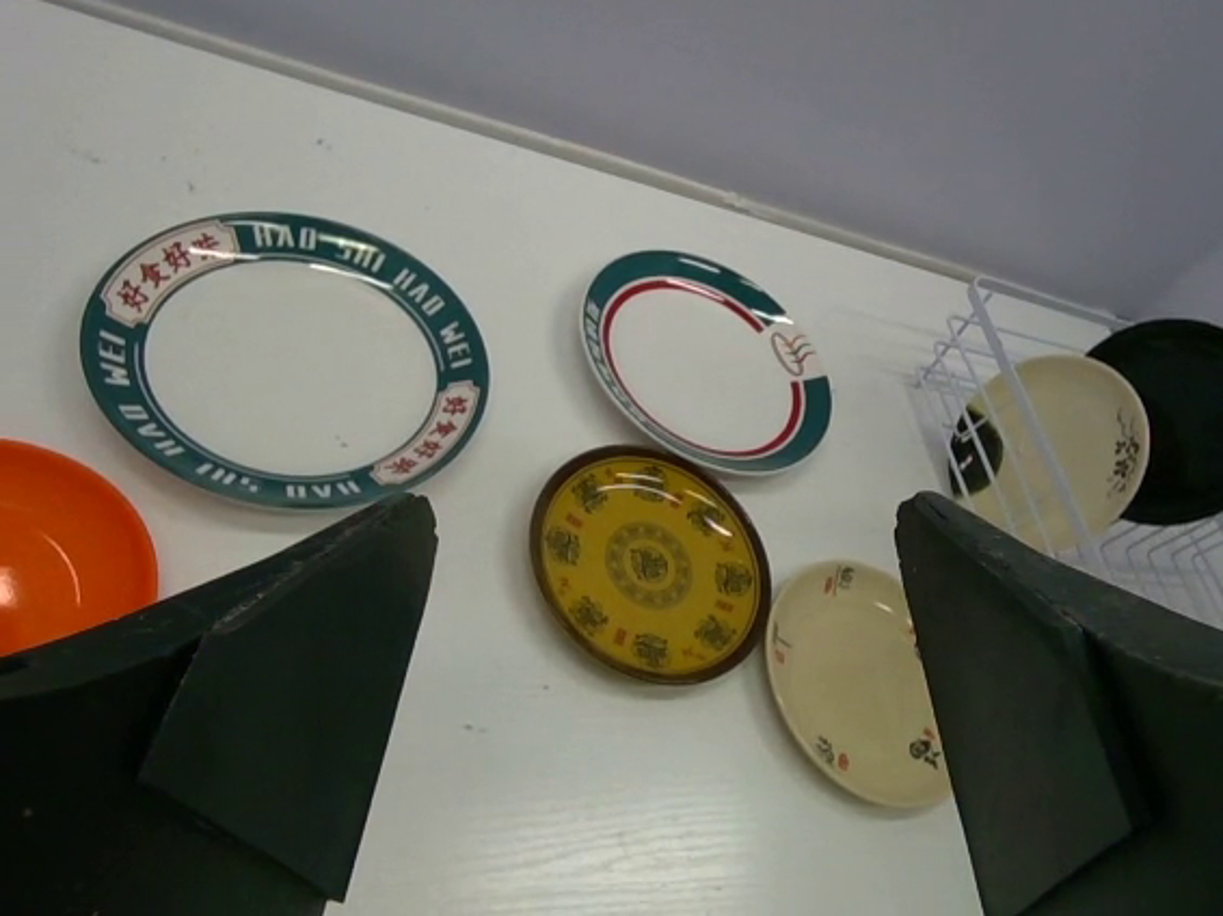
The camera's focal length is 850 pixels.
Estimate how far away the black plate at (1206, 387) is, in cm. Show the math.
Actual size: about 13.8 cm
Edge pixels: (1174, 320), (1215, 513)
Apparent size = sqrt((1215 - 1174)^2 + (513 - 320)^2) = 197 px
Depth = focal length * actual size / apparent size = 850 * 13.8 / 197 = 59.5 cm
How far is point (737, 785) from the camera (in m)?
0.443
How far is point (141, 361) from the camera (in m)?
0.421
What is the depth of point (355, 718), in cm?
11.7
